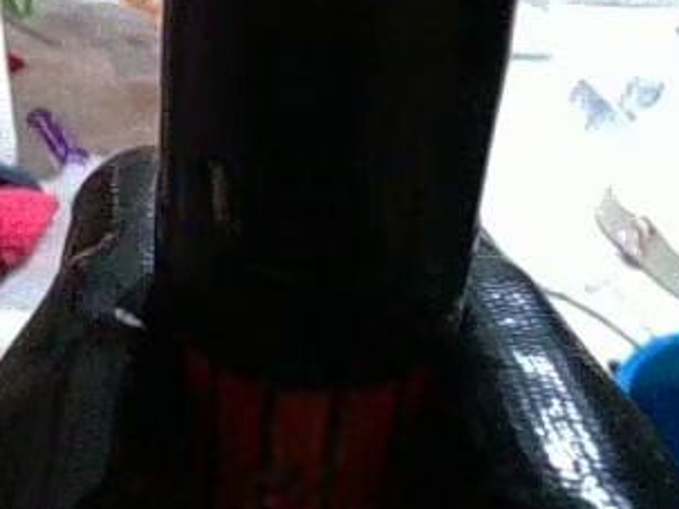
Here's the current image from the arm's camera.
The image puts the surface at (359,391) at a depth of 66 mm.
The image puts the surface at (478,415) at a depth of 64 mm.
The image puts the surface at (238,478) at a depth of 72 mm.
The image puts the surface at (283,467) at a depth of 70 mm.
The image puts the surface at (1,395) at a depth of 61 mm.
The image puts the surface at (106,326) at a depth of 65 mm.
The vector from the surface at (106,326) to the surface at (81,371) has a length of 5 mm.
